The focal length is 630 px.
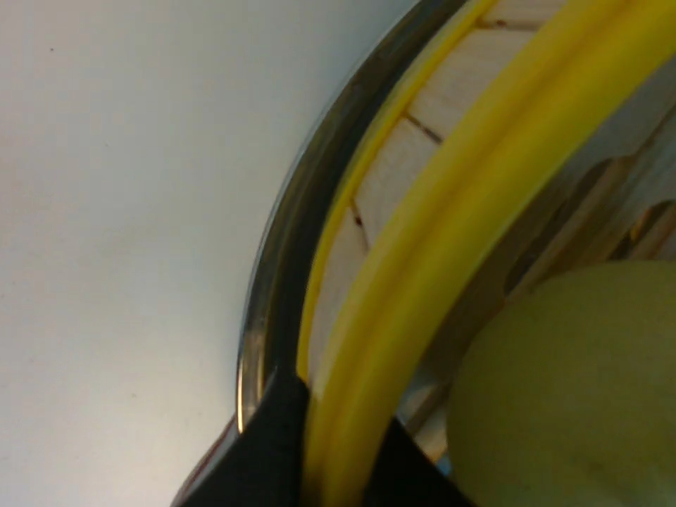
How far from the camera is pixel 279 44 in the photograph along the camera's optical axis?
207mm

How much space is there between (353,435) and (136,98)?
162 mm

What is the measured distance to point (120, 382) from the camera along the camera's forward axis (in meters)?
0.218

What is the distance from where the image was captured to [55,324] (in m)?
0.214

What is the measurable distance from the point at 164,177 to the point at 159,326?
0.051 meters

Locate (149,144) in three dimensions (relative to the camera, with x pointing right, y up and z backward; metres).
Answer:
(-0.062, 0.036, -0.208)

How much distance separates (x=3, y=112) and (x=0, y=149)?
0.012 m

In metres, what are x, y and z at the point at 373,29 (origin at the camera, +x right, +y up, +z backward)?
(0.011, 0.073, -0.209)

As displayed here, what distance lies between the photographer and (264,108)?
0.686 ft

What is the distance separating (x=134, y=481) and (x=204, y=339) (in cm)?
5.8

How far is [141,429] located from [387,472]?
16.2cm

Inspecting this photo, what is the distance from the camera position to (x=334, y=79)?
8.25 inches

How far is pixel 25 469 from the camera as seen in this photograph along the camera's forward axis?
0.722 ft

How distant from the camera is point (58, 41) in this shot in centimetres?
20.1

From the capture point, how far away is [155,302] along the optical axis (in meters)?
0.215

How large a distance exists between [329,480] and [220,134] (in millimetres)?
151

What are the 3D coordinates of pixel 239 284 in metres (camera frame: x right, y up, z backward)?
(-0.034, -0.010, -0.216)

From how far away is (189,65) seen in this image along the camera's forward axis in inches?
8.09
